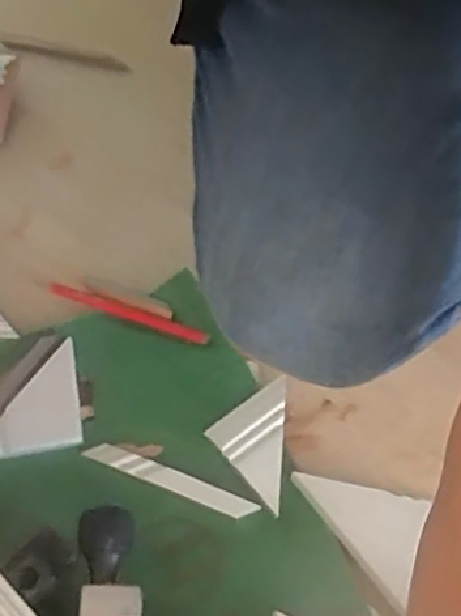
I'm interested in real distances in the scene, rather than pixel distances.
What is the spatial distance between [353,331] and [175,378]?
0.309 metres

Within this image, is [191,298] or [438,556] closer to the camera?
[438,556]

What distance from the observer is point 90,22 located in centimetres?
115.5

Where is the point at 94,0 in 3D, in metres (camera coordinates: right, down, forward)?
(-0.188, -0.419, 1.163)

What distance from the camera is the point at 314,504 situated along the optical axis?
0.587m

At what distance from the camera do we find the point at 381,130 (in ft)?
1.196

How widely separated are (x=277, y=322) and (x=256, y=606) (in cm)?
29.3

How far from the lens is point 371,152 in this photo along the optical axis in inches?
14.20

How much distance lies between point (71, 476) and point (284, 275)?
33.4 centimetres

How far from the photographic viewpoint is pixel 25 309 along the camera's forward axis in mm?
683

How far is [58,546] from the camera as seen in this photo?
56.3 cm

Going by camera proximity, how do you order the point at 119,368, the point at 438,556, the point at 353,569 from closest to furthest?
the point at 438,556
the point at 353,569
the point at 119,368

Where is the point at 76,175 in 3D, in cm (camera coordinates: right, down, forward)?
(-15.1, -12.4, 78.5)

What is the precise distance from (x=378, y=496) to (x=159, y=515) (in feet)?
0.588

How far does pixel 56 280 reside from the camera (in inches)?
27.95

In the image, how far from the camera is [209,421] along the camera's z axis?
63.2cm

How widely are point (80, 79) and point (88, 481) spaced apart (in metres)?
0.442

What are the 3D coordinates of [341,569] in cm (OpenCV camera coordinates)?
(8.7, 20.4, 56.1)

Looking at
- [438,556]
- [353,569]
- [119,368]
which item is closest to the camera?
[438,556]

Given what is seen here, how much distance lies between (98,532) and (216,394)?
0.176 meters

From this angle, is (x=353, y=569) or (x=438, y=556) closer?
(x=438, y=556)

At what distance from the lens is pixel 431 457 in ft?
2.085
